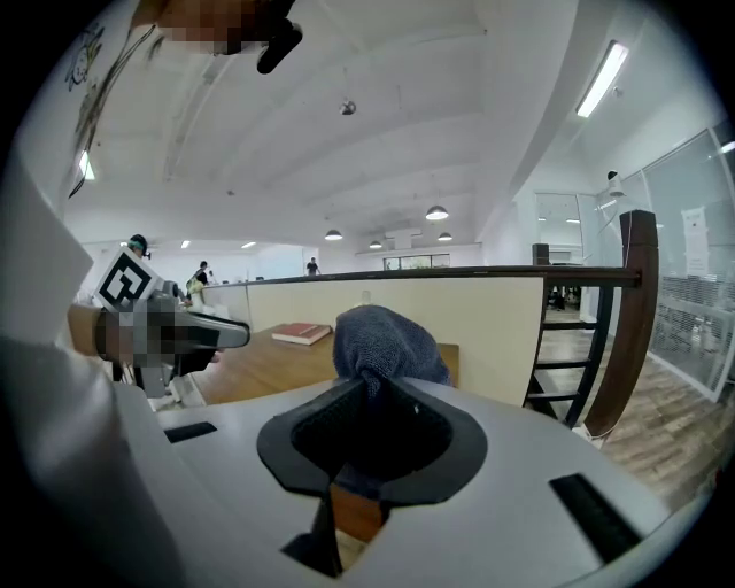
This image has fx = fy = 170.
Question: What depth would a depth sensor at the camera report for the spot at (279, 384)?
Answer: 41.1 centimetres.

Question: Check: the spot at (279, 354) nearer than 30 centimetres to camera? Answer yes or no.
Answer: No.

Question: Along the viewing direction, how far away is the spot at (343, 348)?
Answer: 11.6 centimetres.

